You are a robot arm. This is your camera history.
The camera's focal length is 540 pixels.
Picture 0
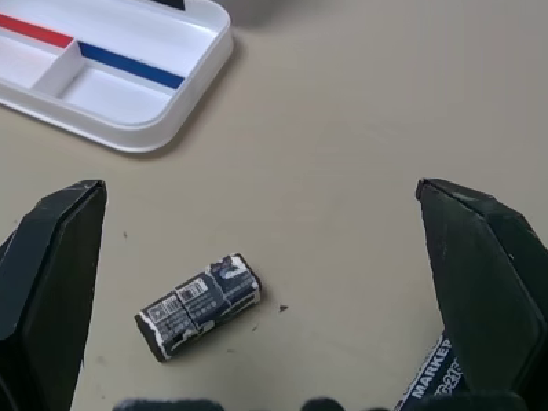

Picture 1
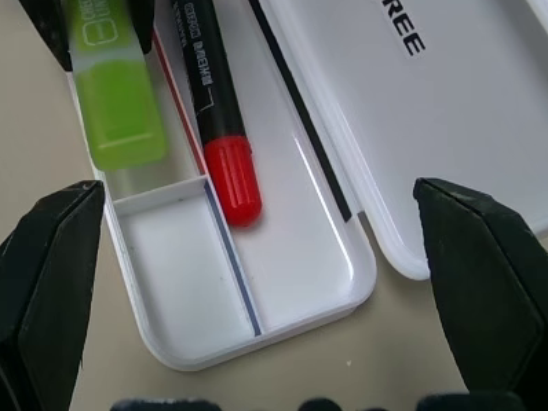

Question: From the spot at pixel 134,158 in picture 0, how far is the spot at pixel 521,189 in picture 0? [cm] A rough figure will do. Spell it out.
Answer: Sixteen centimetres.

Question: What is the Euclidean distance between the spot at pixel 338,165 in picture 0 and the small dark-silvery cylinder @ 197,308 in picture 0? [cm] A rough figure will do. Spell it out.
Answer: Nine centimetres.

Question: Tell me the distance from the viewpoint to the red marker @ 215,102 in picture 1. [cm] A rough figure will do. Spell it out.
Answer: Twenty-one centimetres.

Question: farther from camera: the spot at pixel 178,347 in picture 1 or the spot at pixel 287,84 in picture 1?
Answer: The spot at pixel 287,84 in picture 1.

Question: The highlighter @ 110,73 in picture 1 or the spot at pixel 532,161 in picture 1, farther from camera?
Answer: The highlighter @ 110,73 in picture 1.

